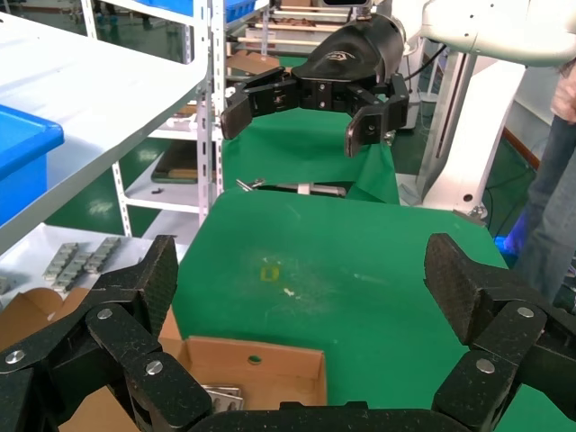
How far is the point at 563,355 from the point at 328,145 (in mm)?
1339

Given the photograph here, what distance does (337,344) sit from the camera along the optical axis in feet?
1.848

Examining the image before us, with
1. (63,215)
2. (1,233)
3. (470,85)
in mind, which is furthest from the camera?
(63,215)

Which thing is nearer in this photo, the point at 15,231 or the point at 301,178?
the point at 15,231

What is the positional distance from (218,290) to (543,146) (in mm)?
3167

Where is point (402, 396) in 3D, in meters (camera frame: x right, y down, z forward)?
(0.146, 0.231, 0.501)

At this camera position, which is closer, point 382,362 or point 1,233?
point 1,233

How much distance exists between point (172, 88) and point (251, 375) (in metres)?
0.439

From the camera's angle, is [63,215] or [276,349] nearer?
[276,349]

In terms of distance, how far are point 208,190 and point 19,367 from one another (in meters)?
0.838

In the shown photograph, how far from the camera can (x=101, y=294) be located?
0.374 feet

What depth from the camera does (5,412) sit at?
73mm

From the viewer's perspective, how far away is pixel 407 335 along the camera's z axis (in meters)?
0.586

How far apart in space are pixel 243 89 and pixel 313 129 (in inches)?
42.22

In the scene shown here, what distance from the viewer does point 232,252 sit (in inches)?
28.13

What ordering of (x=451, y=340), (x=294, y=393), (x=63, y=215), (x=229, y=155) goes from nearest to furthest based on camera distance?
(x=294, y=393) → (x=451, y=340) → (x=229, y=155) → (x=63, y=215)

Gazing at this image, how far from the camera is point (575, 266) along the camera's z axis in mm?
1984

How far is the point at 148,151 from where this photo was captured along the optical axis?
2768 millimetres

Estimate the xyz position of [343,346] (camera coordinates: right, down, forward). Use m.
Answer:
(0.079, 0.187, 0.560)

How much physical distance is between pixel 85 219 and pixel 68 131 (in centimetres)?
183.4

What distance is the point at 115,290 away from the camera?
0.116 metres

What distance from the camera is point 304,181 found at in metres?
1.432

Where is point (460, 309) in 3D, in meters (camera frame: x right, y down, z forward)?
(0.057, 0.031, 0.132)
